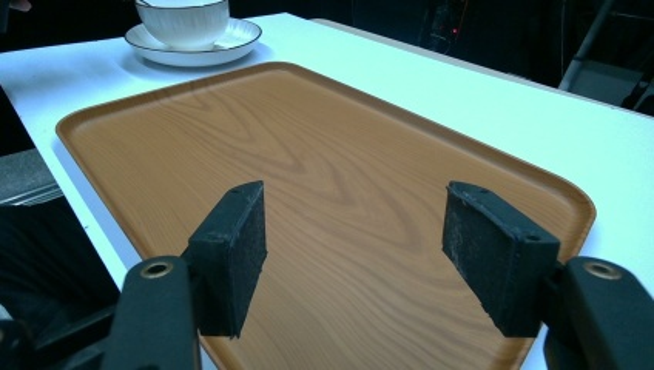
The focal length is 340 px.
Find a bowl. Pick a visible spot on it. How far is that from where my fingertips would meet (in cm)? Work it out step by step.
Where the fingertips would meet: at (352, 204), depth: about 11.2 cm
Bowl: at (184, 23), depth: about 40.8 cm
Ahead = object depth - fingertip depth = 40.8 - 11.2 = 29.6 cm
Right of the fingertips: about -18.3 cm
Down from the fingertips: about -20.3 cm
Total distance = sqrt(ahead^2 + right^2 + down^2) = sqrt(29.6^2 + (-18.3)^2 + (-20.3)^2) = 40.3 cm
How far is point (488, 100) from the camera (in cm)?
39.6
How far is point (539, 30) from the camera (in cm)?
146.2
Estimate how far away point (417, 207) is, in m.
0.24
